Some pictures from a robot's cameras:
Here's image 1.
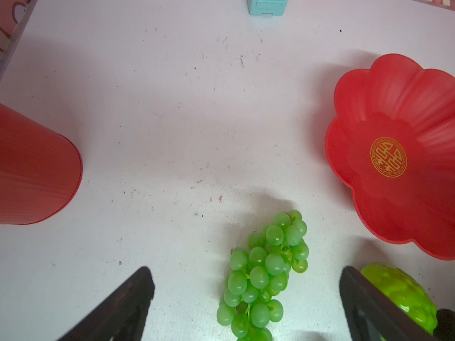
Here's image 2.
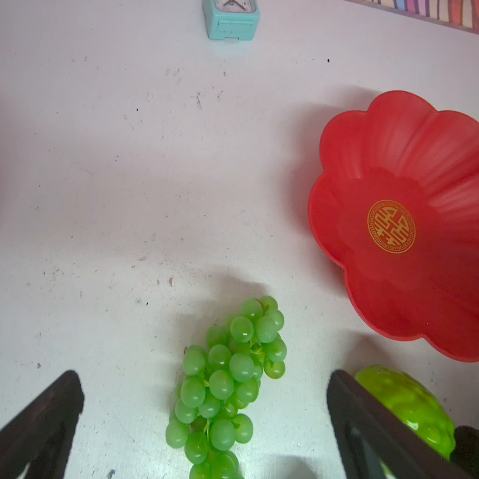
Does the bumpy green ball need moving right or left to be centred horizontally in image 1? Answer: left
